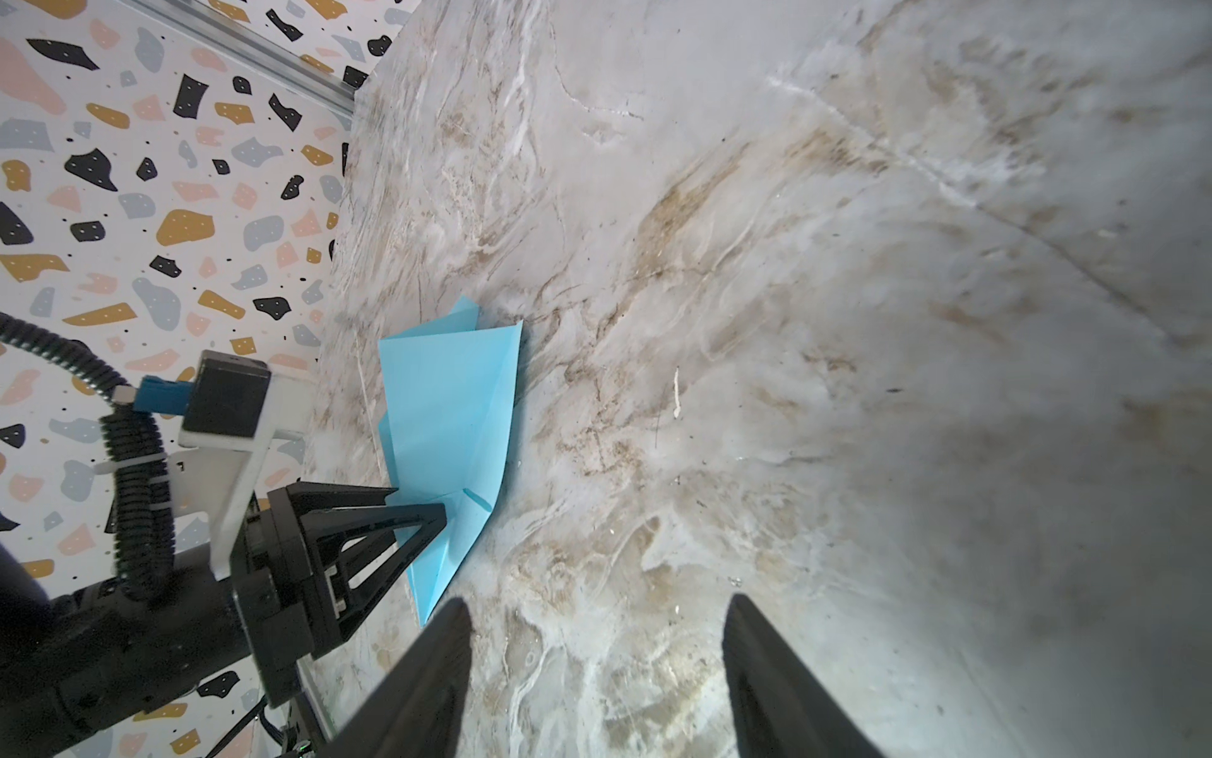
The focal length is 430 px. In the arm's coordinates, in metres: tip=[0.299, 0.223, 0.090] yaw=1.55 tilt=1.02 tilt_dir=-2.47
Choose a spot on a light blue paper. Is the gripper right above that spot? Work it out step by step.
Light blue paper: pixel (448, 364)
Going straight down, the gripper lands at: (748, 573)
Offset right in the picture: about -0.163 m
Offset up in the picture: about 0.095 m
Picture right, in the arm's axes = (cos(yaw), sin(yaw)) = (cos(1.55), sin(1.55)) = (0.021, 1.000)
Picture up, in the arm's axes = (-sin(yaw), cos(yaw)) = (-1.000, 0.021)
Move = offset right * picture right + offset up * picture up = -0.163 * (0.021, 1.000) + 0.095 * (-1.000, 0.021) = (-0.098, -0.161) m
Target = tip + move = (0.299, 0.223) + (-0.098, -0.161) = (0.201, 0.062) m
Length of the move = sqrt((-0.098)^2 + (-0.161)^2) = 0.188 m
Lined up (within 0.02 m)? 0.188 >= 0.02, so no
